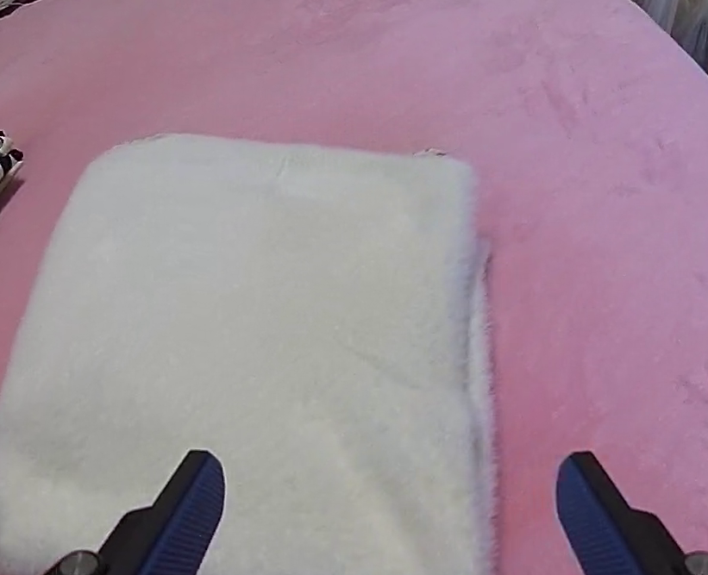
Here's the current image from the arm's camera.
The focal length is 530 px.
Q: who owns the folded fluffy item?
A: Can't tell from the photo.
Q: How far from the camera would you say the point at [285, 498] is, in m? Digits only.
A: 0.212
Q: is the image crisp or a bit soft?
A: A bit soft and grainy.
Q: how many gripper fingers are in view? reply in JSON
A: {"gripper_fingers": 2}
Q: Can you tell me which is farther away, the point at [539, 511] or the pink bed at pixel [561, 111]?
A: pink bed at pixel [561, 111]
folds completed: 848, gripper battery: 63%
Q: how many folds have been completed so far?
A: 848 folds have been completed so far.
